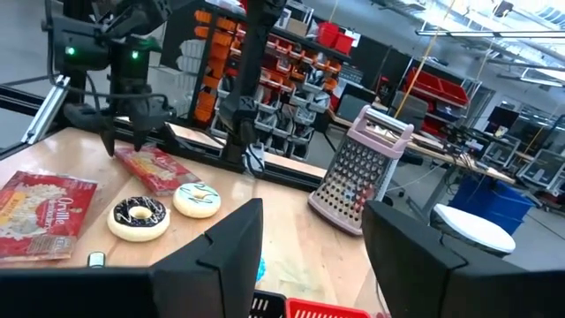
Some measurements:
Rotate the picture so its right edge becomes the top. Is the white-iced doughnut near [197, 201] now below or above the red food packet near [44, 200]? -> above
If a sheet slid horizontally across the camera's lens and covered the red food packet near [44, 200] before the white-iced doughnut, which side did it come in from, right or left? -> left
